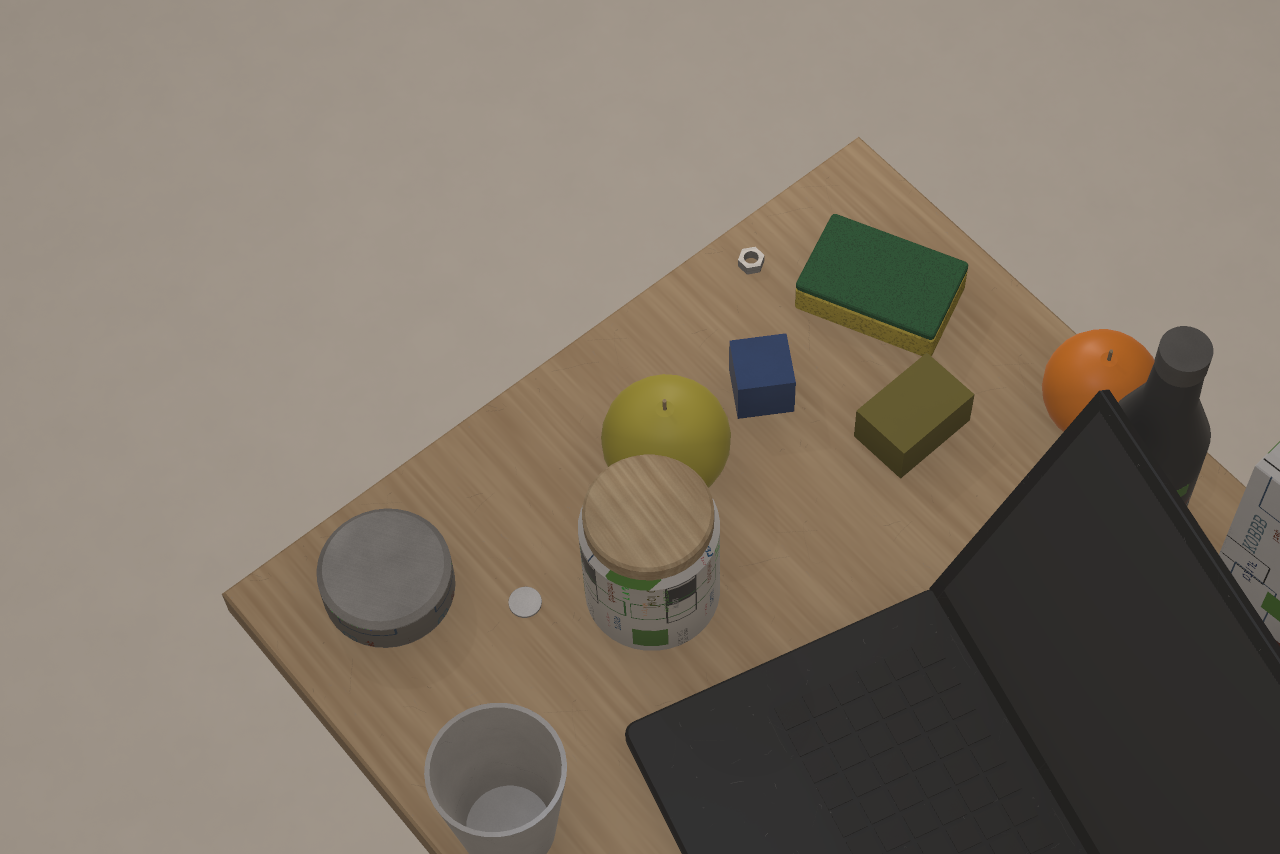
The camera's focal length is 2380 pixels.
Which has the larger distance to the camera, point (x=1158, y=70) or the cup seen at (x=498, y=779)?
point (x=1158, y=70)
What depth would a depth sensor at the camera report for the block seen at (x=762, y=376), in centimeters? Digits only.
155
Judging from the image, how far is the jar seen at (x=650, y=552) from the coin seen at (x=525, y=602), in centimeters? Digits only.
14
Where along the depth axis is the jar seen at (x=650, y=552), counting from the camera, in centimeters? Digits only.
141
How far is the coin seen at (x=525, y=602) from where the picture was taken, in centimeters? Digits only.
152
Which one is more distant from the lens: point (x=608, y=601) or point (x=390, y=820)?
point (x=390, y=820)
